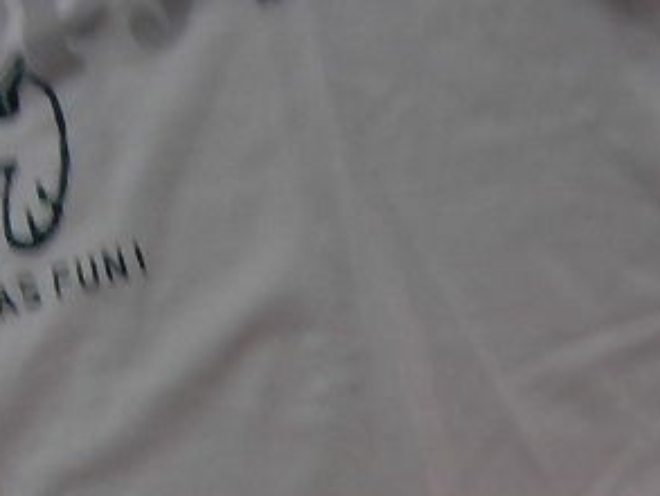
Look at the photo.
Camera-to-spot at pixel (296, 197) range in inches? Return JSON.
=> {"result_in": 12.7}
What's the depth of the spot at pixel (411, 395) in this frame in inches? Return JSON.
=> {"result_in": 12.1}
The spot at pixel (93, 129): less than 30in from camera? Return JSON.
=> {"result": true}
Find the depth of the spot at pixel (598, 10). I need it in inches. Return JSON.
=> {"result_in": 11.7}
I need the actual distance from the spot at pixel (598, 10) to the spot at pixel (296, 197), not the on-screen one. I need it in inches. Return JSON.
=> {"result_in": 4.1}
Need depth of the spot at pixel (408, 483) from the camera. I need it in inches. Return JSON.
=> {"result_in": 12.2}
From the camera, how far is the spot at pixel (174, 341) in inches? Return JSON.
=> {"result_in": 13.1}
